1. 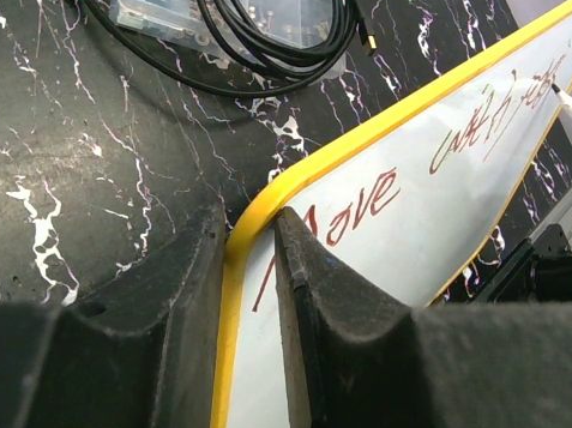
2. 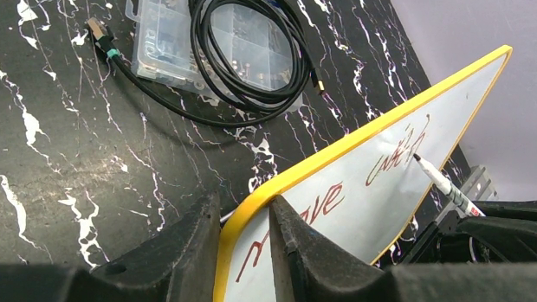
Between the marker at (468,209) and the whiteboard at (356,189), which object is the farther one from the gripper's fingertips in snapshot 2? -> marker
